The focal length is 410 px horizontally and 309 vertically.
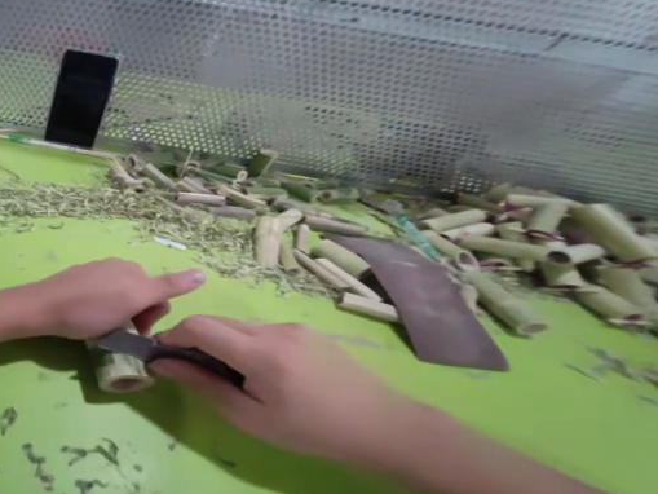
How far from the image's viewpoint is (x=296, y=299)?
44.0 centimetres

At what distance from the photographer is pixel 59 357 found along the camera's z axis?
23.8 cm

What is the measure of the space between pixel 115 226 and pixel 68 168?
0.159 metres

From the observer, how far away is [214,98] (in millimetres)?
566

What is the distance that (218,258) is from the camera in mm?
437

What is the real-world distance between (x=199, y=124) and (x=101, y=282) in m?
0.436

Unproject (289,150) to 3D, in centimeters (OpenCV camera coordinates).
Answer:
(-4.3, -18.3, 66.7)

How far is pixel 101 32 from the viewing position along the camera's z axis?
44.1cm

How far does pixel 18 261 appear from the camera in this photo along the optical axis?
29.1 centimetres

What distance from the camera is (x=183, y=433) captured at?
253 millimetres

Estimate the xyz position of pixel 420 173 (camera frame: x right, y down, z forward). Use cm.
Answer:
(11.7, -14.5, 78.5)

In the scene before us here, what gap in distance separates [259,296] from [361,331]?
88 mm

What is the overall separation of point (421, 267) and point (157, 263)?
262 millimetres

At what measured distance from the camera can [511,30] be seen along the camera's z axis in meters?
0.608

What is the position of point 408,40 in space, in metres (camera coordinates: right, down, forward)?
(0.080, -0.305, 0.581)

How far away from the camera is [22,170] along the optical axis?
0.413 meters
